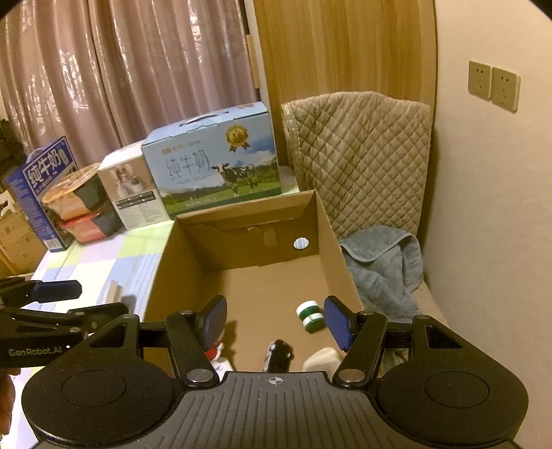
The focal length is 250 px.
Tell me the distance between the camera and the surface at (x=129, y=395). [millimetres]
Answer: about 44mm
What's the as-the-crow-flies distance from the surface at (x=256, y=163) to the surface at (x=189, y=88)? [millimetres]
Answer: about 1050mm
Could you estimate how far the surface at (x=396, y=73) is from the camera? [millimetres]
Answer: about 535mm
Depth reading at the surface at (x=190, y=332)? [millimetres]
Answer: about 80mm
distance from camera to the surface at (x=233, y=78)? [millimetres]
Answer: about 1237mm
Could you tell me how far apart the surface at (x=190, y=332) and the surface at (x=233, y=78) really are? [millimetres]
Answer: about 1502mm
